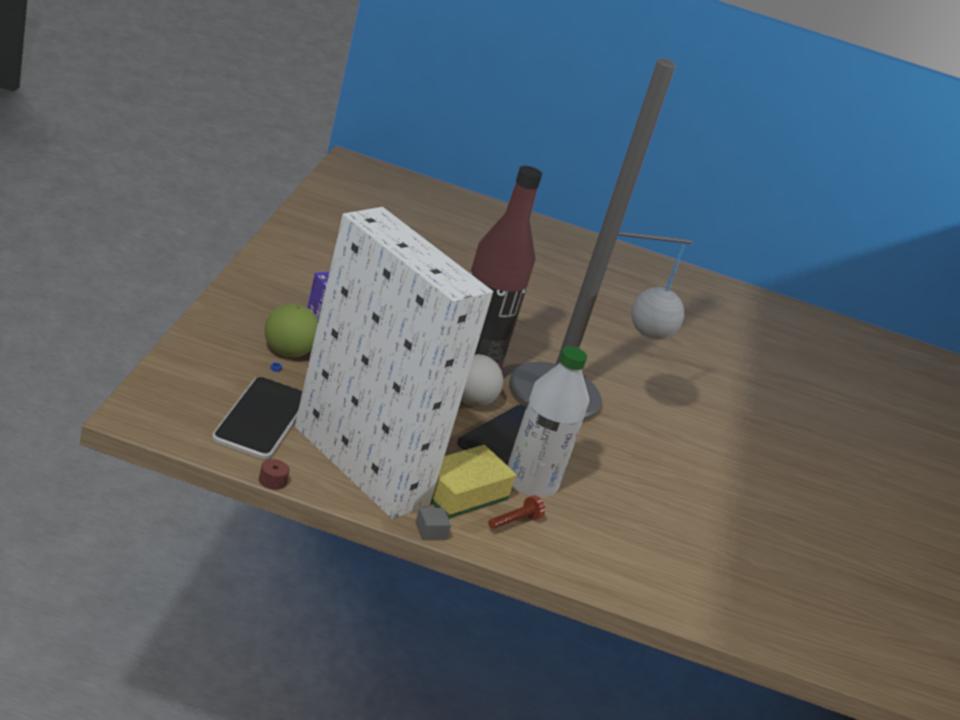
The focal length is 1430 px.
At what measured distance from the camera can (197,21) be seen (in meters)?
4.577

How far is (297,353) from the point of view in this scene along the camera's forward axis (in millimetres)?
1810

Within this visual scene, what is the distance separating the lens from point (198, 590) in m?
2.412

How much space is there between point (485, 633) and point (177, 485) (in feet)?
2.068

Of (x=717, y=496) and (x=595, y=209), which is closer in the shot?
(x=717, y=496)

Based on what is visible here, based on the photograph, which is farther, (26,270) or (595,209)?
(26,270)

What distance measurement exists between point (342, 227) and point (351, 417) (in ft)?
0.717

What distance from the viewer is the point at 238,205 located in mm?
3601

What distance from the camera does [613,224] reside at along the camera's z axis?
5.801ft

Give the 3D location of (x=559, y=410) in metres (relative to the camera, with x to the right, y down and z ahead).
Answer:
(0.092, 0.058, 1.648)

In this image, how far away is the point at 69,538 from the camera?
2.439 m

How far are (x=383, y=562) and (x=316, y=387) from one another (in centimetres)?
99.0

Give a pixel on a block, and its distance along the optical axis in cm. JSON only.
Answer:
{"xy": [433, 524], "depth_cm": 158.3}

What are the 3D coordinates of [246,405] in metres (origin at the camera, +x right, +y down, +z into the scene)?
(-0.279, 0.054, 1.707)

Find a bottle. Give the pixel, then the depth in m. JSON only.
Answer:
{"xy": [550, 426], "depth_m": 1.661}

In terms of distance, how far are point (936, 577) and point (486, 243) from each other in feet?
2.296

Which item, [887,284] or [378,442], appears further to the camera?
[887,284]

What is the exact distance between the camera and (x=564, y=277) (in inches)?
87.17

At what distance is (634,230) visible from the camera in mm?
2364
